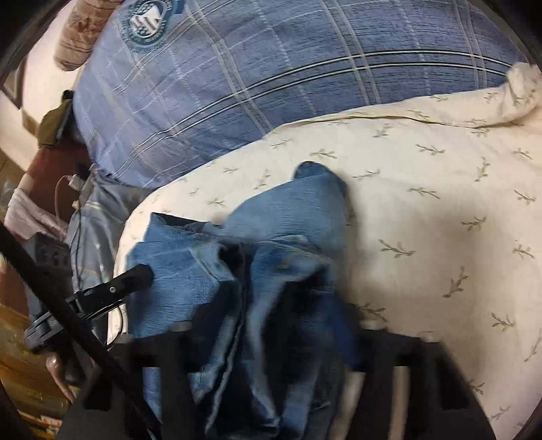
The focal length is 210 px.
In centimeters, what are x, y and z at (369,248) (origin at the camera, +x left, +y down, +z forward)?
(-6.9, 1.2, 14.3)

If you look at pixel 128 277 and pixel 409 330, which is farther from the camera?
pixel 128 277

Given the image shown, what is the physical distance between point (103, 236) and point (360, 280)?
0.592 metres

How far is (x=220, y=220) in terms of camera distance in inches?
9.45

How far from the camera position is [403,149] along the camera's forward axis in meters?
0.159

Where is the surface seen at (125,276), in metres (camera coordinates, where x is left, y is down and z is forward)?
(0.134, 0.039, 0.152)

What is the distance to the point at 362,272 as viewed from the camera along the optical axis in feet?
0.453

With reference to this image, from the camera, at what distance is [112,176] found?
0.480m

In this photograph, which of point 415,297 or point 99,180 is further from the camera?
point 99,180

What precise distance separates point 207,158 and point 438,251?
0.379 m

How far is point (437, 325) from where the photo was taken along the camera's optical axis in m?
0.096

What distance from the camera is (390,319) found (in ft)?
0.378

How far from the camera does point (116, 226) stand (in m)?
0.447

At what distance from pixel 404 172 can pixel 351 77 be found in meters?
0.147

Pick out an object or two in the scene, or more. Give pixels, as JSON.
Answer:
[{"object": "cable", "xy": [68, 311]}, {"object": "pants", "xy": [298, 210]}]

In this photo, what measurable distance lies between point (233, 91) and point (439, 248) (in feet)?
1.036

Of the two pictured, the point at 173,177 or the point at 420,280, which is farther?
the point at 173,177

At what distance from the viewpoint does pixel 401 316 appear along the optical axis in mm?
112
